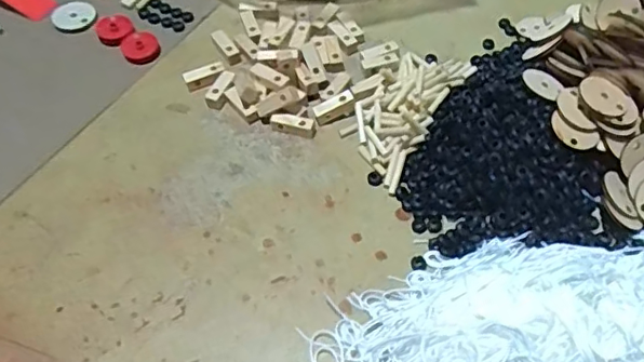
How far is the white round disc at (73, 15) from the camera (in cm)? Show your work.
Endpoints: (49, 17), (97, 17)
Real size ≈ 3.8 cm
Size in the image = 97 - 49 = 48 px
Focal length ≈ 620 px
Depth = focal length · real size / size in the image = 620 · 3.8 / 48 = 49.1 cm
